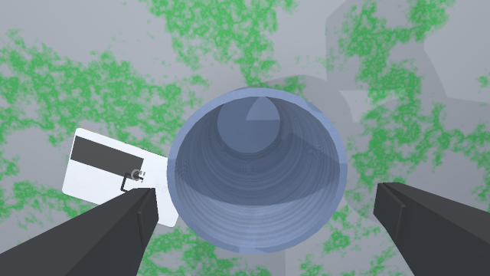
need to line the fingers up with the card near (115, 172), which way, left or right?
left
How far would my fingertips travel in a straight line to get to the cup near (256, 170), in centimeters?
7.7cm
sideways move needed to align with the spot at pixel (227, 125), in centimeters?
1.6cm left
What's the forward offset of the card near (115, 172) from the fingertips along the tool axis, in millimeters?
102mm
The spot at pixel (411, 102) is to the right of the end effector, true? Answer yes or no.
yes
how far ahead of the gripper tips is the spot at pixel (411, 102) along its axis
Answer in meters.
0.103m
